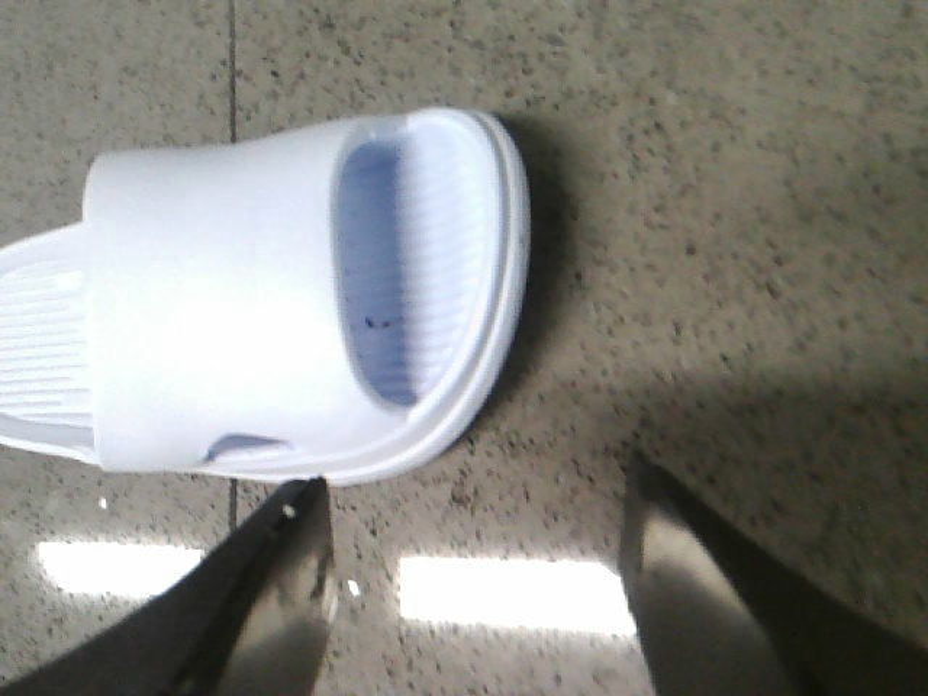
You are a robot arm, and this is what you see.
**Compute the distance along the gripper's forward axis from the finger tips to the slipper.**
About 0.079m.

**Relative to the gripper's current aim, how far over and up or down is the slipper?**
About 0.048m to the left and 0.012m up.

